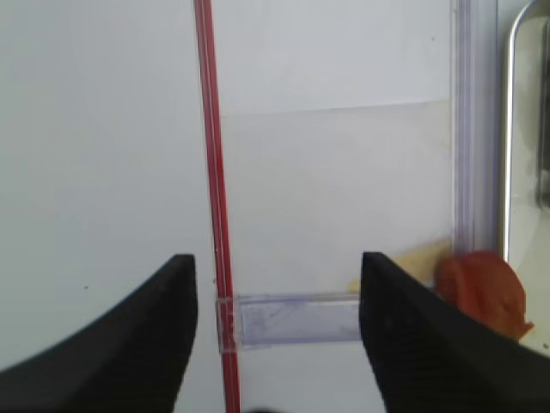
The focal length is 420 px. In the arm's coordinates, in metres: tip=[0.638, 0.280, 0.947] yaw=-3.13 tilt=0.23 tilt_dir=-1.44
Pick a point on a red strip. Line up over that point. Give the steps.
Red strip: at (222, 257)
Going straight down, the gripper lands at: (282, 191)
Error right in the picture ≈ -0.043 m
Error up in the picture ≈ -0.047 m
Picture right, in the arm's axes = (cos(yaw), sin(yaw)) = (cos(-3.13), sin(-3.13)) = (-1.000, -0.012)
Picture up, in the arm's axes = (-sin(yaw), cos(yaw)) = (0.012, -1.000)
Move = error right × picture right + error up × picture up = -0.043 × (-1.000, -0.012) + (-0.047) × (0.012, -1.000) = (0.042, 0.048) m
Goal = tip + move = (0.638, 0.280) + (0.042, 0.048) = (0.680, 0.328) m
Distance to move = √(0.042² + 0.048²) = 0.064 m
Lined up before the move (within 0.02 m)? 0.064 ≥ 0.02, so no
